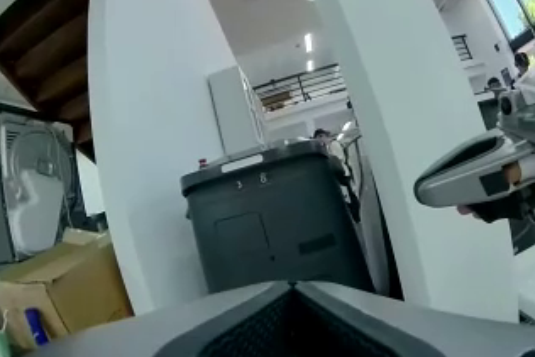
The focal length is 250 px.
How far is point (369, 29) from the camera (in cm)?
47.5
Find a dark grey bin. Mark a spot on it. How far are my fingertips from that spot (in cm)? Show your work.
Where the fingertips would meet: at (315, 272), depth: about 11.0 cm
Dark grey bin: at (276, 222), depth: about 77.1 cm
Ahead = object depth - fingertip depth = 77.1 - 11.0 = 66.1 cm
Right of the fingertips: about -7.2 cm
Down from the fingertips: about 15.3 cm
Straight-line distance = sqrt(ahead^2 + right^2 + down^2) = sqrt(66.1^2 + (-7.2)^2 + 15.3^2) = 68.2 cm
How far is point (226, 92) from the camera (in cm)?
195.7
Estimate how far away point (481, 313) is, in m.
0.42
